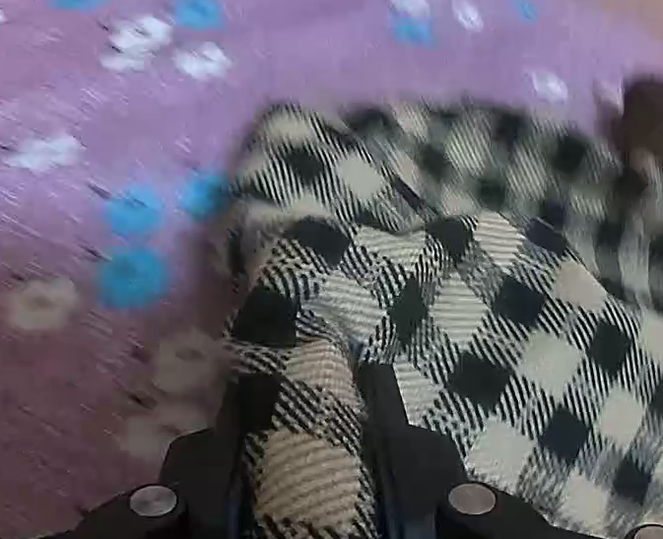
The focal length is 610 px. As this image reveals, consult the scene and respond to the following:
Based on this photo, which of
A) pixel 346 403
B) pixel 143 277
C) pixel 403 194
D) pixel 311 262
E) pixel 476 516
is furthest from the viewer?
pixel 403 194

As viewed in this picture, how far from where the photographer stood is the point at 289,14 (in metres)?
0.263

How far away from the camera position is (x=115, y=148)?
0.197 m

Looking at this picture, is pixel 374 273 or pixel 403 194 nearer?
pixel 374 273

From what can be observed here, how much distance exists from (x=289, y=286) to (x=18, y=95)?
0.483 ft

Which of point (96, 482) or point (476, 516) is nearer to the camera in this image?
point (476, 516)

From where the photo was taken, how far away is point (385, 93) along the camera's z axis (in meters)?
0.248

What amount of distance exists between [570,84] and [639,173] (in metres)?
0.102

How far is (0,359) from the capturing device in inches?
5.86

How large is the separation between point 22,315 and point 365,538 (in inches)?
4.76

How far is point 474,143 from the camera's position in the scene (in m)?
0.215

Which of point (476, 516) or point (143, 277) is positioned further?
point (143, 277)

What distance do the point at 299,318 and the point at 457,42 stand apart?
217 millimetres

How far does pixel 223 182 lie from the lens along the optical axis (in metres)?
0.201

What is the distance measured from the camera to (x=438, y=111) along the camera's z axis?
21.7 centimetres

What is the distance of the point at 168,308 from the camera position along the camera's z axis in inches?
6.76

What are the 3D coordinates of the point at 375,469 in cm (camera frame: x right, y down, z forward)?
(0.7, 3.2, 9.2)

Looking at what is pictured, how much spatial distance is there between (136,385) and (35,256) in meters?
0.052

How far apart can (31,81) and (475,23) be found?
0.227 meters

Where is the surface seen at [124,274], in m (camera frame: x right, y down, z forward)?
(-0.061, 0.002, 0.173)

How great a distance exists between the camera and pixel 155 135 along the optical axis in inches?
8.05

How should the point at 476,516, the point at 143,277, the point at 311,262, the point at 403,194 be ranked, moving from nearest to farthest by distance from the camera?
the point at 476,516 < the point at 311,262 < the point at 143,277 < the point at 403,194

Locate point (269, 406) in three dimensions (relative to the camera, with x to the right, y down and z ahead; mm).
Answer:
(-11, 24, 102)
